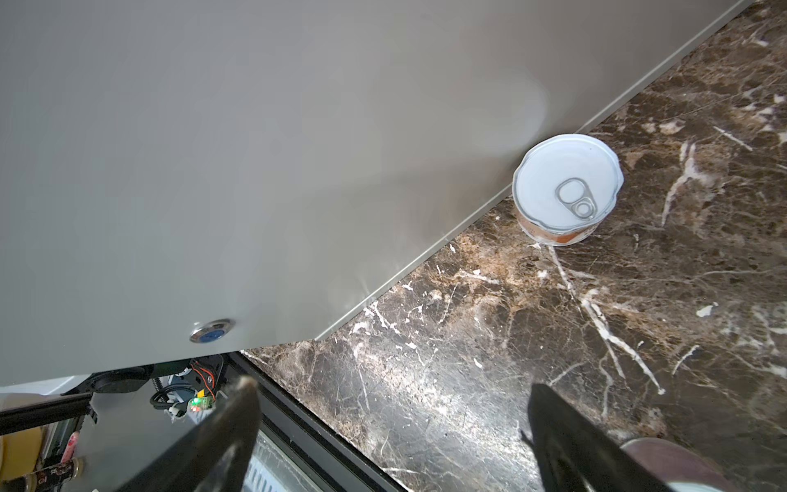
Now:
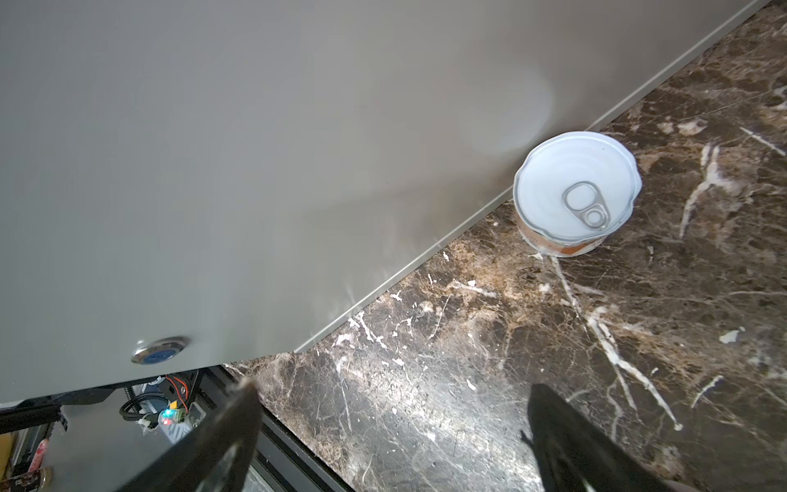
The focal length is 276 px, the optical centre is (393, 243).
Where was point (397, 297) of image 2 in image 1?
[409, 287]
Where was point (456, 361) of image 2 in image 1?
[464, 342]
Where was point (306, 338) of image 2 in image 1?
[324, 328]
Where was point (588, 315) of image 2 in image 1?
[581, 297]
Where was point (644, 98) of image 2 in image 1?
[629, 101]
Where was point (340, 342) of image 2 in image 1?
[356, 330]
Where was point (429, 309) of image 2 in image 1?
[438, 297]
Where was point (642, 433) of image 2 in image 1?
[630, 398]
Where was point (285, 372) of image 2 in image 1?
[306, 360]
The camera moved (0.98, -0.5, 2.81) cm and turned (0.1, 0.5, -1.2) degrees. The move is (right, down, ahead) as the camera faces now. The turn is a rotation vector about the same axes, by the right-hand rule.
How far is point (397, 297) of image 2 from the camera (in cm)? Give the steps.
Same point in image 1: (409, 287)
Lens distortion: small
With the camera's turn undone = (409, 287) rotated by (-0.1, -0.5, 1.2) degrees = (406, 288)
Parallax in x = 406 − 397 = 9 px, too small to triangulate
Depth ≈ 29.6 cm
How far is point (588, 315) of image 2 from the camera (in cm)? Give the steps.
Same point in image 1: (581, 297)
Lens distortion: small
With the camera's turn undone = (581, 297) rotated by (-0.1, -0.5, 1.2) degrees = (576, 301)
Parallax in y = 301 − 315 = -14 px
Pixels from centre = 301 − 243 = 58 px
Depth = (focal length × move down − pixels from centre × move ahead) / parallax = (276 × (-0.5) − 58 × 2.81) / (-14) = (-138 − 162.98) / (-14) = -300.98 / (-14) = 21.5 cm
